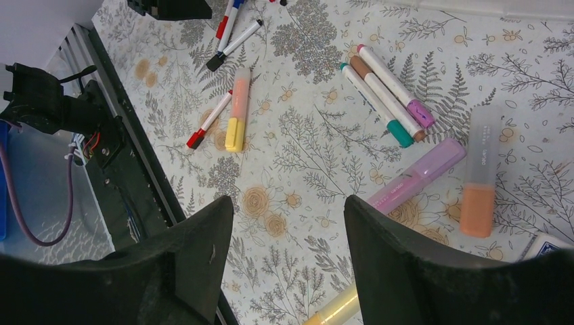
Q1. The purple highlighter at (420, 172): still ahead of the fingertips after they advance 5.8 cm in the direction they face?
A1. yes

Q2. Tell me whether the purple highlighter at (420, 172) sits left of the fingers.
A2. no

